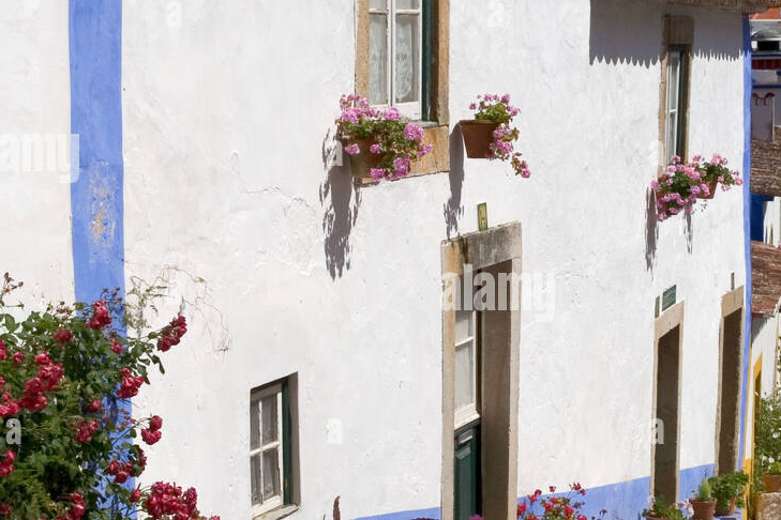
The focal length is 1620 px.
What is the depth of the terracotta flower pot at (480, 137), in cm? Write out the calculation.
Opposite edges: (478, 120), (478, 159)
True span ~ 23.9 cm
Span in the image = 159 - 120 = 39 px
Depth = focal length * true span / span in the image = 1620 * 23.9 / 39 = 992.8 cm
